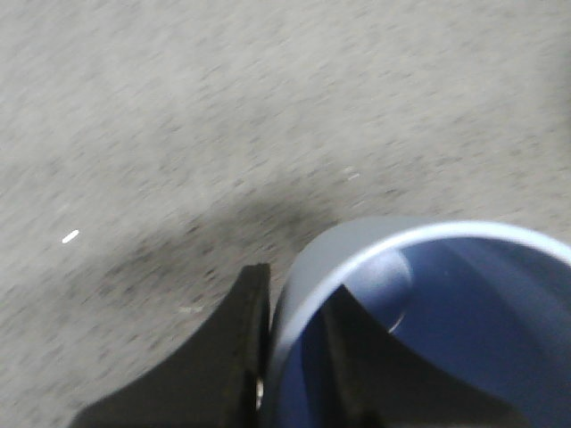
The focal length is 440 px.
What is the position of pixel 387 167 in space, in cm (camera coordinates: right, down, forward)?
(5.6, -1.5, 24.4)

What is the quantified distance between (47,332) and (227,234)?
3.63 inches

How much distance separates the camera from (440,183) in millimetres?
245

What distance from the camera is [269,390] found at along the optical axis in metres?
0.092

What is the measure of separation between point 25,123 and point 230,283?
13.1cm

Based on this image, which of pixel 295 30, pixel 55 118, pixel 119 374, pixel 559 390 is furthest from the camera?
pixel 295 30

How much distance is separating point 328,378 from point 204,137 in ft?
0.565

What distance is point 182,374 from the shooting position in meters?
0.070

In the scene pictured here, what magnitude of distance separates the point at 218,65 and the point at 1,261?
145mm

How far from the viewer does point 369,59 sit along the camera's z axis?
258 mm

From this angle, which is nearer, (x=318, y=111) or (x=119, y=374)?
(x=119, y=374)

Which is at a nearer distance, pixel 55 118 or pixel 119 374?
pixel 119 374

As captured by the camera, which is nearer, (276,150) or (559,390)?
(559,390)

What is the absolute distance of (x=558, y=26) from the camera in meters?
0.281

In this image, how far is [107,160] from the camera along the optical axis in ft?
0.734

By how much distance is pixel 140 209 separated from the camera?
22.0 cm

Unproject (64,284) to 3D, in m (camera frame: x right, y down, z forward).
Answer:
(-0.104, 0.043, 0.208)

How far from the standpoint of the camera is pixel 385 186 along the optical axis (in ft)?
0.791

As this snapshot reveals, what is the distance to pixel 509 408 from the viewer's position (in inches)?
2.47

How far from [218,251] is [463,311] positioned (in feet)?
0.389

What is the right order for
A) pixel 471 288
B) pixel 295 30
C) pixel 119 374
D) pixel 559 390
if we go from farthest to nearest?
pixel 295 30 → pixel 119 374 → pixel 471 288 → pixel 559 390

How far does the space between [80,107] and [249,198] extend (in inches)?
3.90

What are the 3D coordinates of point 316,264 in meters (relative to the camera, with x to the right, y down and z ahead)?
(0.008, 0.020, 0.124)
